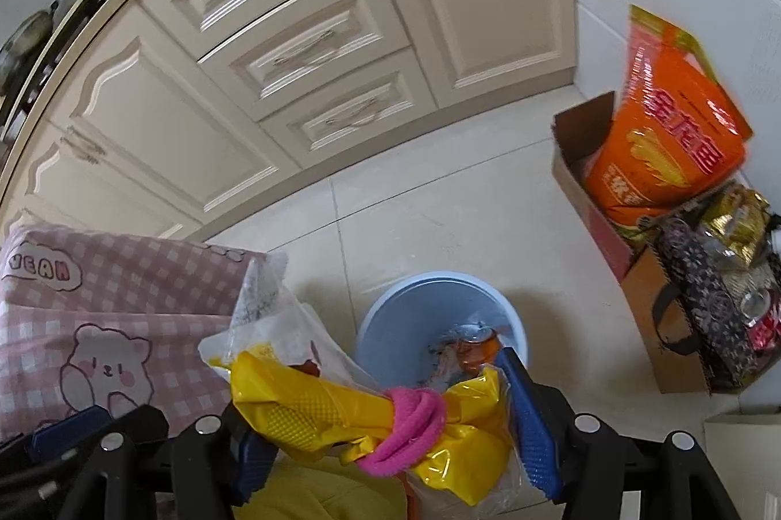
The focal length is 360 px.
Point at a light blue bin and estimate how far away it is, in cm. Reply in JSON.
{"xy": [403, 328], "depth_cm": 60.9}
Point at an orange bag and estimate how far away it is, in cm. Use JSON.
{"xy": [677, 134], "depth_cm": 40.4}
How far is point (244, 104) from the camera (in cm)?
69.6
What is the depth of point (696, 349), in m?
0.317
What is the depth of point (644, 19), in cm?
35.6
